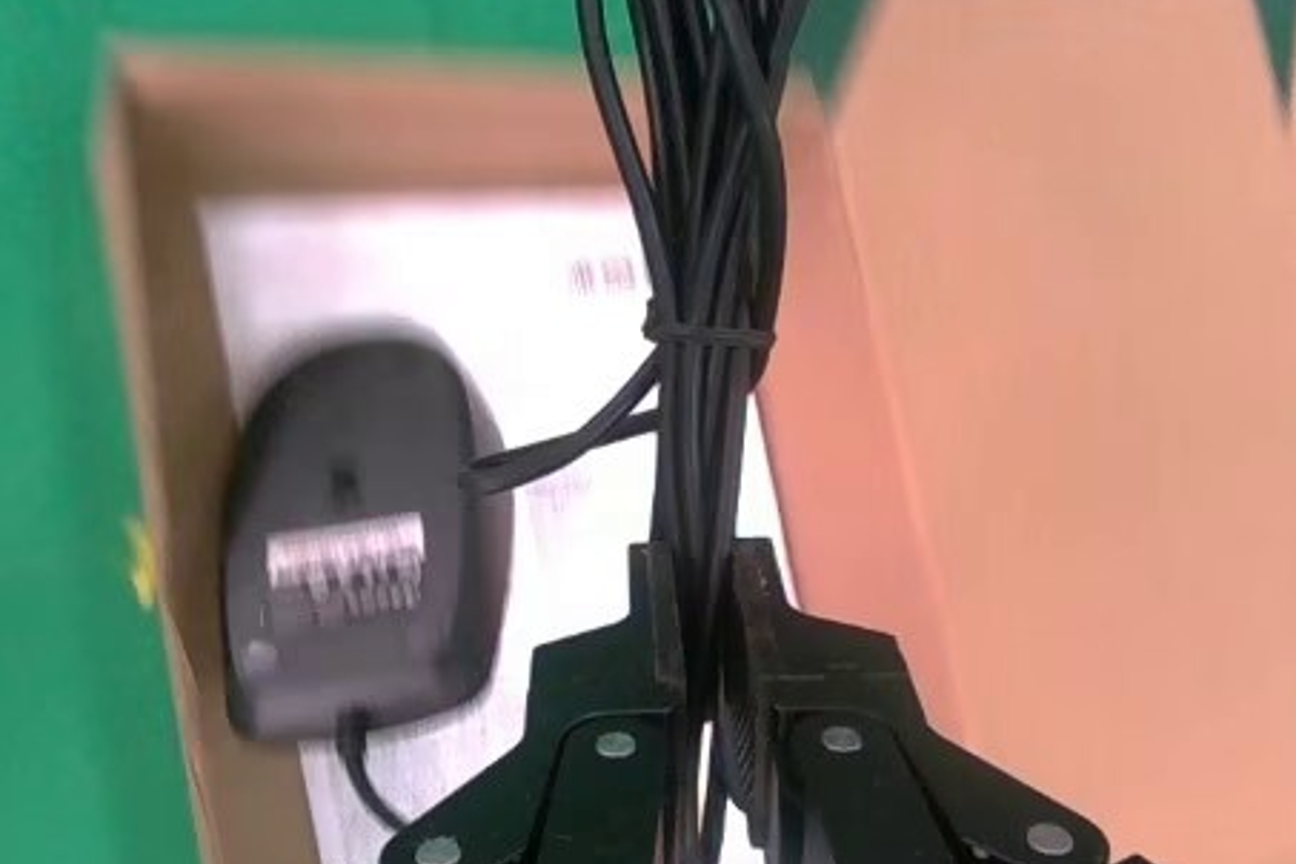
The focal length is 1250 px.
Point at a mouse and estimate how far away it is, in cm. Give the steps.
Location: (361, 530)
Edge pixels: (366, 336), (366, 728)
Span in the image = 728 - 336 = 392 px
Physical span ≈ 8.8 cm
Depth = focal length × physical span / span in the image = 1250 × 8.8 / 392 = 28.1 cm
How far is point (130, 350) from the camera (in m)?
0.271
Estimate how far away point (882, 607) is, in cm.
33.0
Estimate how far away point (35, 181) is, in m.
0.292
